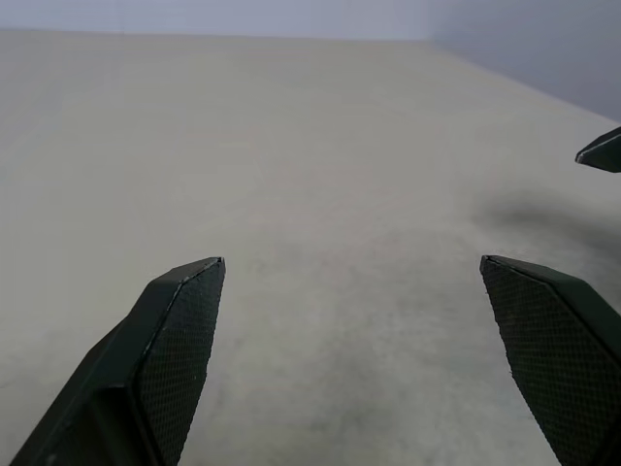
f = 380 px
Which of the two, point (146, 405) or point (427, 285), is further from the camera?
=> Point (427, 285)
For my depth test, please say which of point (256, 428) and point (470, 220) is the farther object.
=> Point (470, 220)
Let me know the depth of point (612, 336). (in centimetres)
=> 6.2 cm
What's the range from the camera to point (205, 335) in centimetres?
=> 8.7 cm
Point (297, 449) is how far from the camera in centimetres?
=> 15.5 cm
What distance is there between point (297, 449) and point (427, 285) in centimetres?
=> 12.3 cm
